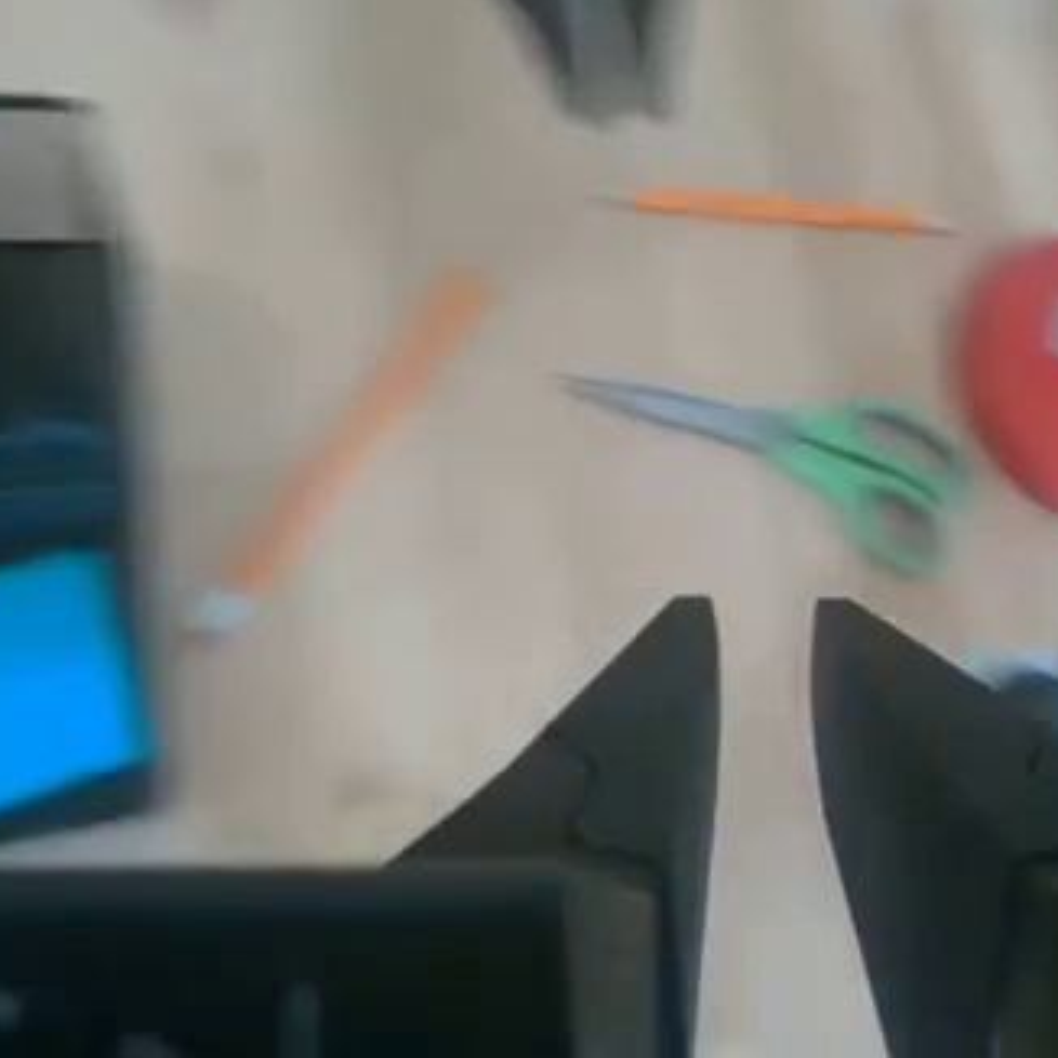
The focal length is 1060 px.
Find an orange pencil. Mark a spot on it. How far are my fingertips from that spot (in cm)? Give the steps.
Where the fingertips would meet: at (786, 652), depth: about 10.9 cm
Orange pencil: at (446, 316), depth: about 43.2 cm
Forward = object depth - fingertip depth = 43.2 - 10.9 = 32.3 cm
Right of the fingertips: about -10.8 cm
Down from the fingertips: about -8.3 cm
Total distance = sqrt(forward^2 + right^2 + down^2) = sqrt(32.3^2 + (-10.8)^2 + (-8.3)^2) = 35.1 cm
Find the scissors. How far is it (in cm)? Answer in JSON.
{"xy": [877, 462], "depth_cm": 48.1}
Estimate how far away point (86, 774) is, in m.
0.339
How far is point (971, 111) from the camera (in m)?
0.570
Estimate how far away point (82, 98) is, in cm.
40.2
